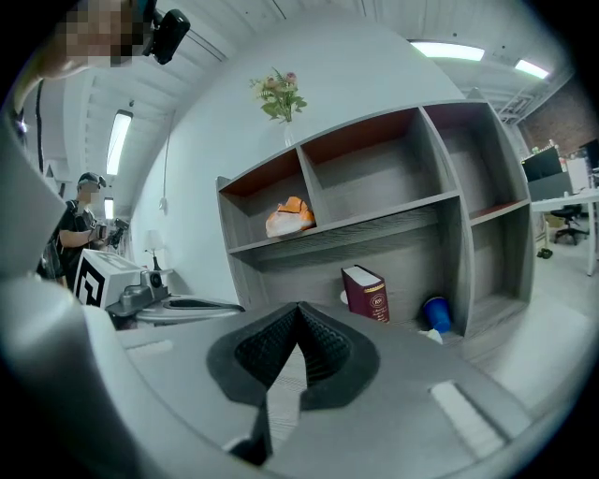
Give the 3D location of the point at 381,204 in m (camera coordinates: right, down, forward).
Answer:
(0.228, -0.092, 0.361)

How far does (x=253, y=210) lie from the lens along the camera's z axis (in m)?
0.526

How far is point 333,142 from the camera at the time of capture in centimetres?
31.9

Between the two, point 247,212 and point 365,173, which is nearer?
point 365,173

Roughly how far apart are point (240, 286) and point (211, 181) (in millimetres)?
564

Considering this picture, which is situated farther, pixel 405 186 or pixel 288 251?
pixel 288 251

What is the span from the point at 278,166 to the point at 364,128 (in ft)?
0.814

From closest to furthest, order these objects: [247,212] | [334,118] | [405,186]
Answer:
[405,186]
[334,118]
[247,212]

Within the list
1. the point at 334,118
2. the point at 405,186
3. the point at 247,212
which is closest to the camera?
the point at 405,186

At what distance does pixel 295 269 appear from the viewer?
0.466 m

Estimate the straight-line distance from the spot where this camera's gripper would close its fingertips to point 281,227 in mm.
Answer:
224

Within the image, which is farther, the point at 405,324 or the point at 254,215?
the point at 254,215

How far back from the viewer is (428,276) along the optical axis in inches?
12.25

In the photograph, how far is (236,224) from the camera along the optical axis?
1.560 feet

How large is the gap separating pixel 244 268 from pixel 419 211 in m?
0.559

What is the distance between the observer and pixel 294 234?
0.325 m

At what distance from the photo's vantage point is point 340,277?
412 mm

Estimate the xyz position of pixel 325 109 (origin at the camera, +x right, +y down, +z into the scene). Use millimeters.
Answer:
(87, -446, 394)

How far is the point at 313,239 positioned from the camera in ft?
1.408

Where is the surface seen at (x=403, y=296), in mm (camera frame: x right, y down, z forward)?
(302, 173, 342)

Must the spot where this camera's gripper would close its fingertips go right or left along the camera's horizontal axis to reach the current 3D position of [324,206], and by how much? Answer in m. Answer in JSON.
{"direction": "right", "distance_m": 0.072}

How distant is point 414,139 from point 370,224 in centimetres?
27.1

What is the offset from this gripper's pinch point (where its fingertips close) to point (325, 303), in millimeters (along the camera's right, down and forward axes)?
(88, 165, 326)

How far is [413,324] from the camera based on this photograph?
0.314m

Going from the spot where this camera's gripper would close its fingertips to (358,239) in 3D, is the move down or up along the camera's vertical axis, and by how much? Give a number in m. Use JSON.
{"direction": "up", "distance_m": 0.044}

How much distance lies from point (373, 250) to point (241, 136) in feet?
2.375

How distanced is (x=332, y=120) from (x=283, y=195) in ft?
1.026
